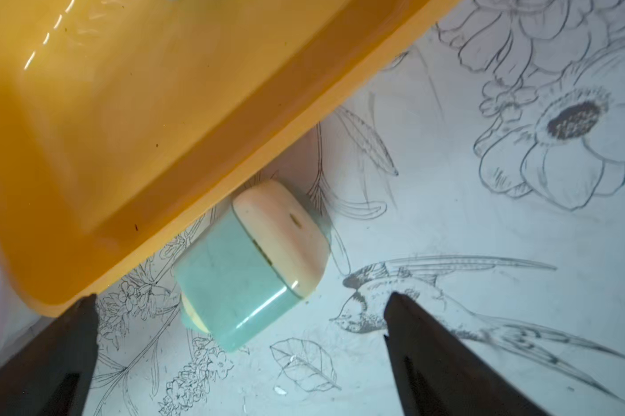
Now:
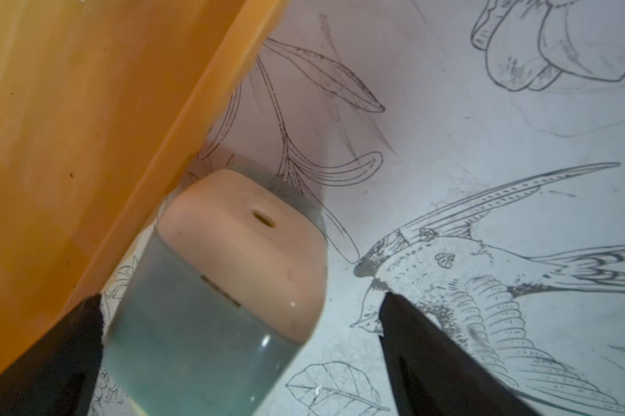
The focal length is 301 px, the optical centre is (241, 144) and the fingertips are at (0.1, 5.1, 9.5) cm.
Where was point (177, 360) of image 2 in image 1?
[224, 283]
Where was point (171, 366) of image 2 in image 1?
[219, 286]
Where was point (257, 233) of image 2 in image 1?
[291, 228]
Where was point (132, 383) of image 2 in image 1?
[192, 288]
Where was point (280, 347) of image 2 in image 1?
[288, 297]
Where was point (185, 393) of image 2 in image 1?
[223, 304]
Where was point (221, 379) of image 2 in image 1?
[248, 303]
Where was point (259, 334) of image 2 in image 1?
[278, 284]
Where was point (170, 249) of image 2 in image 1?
[238, 219]
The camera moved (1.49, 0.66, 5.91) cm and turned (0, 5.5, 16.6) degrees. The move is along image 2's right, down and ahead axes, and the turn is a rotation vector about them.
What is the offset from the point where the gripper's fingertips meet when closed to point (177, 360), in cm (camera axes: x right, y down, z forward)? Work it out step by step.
In image 1: (224, 283)
Lens distortion: small
Corrected for the turn = (224, 283) rotated by (0, -5.5, -16.6) degrees = (236, 287)
Disparity in y = 287 − 360 = -73 px
Pixels from centre = 287 − 144 = 143 px
Depth = (focal length × move down − pixels from centre × move ahead) / disparity = (301 × 0.66 − 143 × 5.91) / (-73) = (198.66 − 845.13) / (-73) = -646.47 / (-73) = 8.9 cm
Right of the camera ≈ -1.9 cm
Down from the camera ≈ 6.0 cm
From the fingertips = (right, down, depth) − fingertips = (-1.9, 6.0, 8.9) − (0.1, 5.1, 9.5) = (-2.0, 0.9, -0.6) cm
Would the fingertips close on that exact spot? yes
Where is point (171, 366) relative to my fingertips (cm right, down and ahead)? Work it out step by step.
In image 1: (219, 286)
Lens distortion: small
Corrected for the turn = (219, 286) rotated by (0, -5.5, -16.6) degrees = (232, 291)
Disparity in y = 291 − 366 = -75 px
Pixels from centre = 291 − 144 = 147 px
Depth = (focal length × move down − pixels from centre × move ahead) / disparity = (301 × 0.66 − 147 × 5.91) / (-75) = (198.66 − 868.77) / (-75) = -670.11 / (-75) = 8.9 cm
Right of the camera ≈ -2.1 cm
Down from the camera ≈ 6.2 cm
From the fingertips = (right, down, depth) − fingertips = (-2.1, 6.2, 8.9) − (0.1, 5.1, 9.5) = (-2.2, 1.1, -0.6) cm
Would the fingertips close on that exact spot? maybe
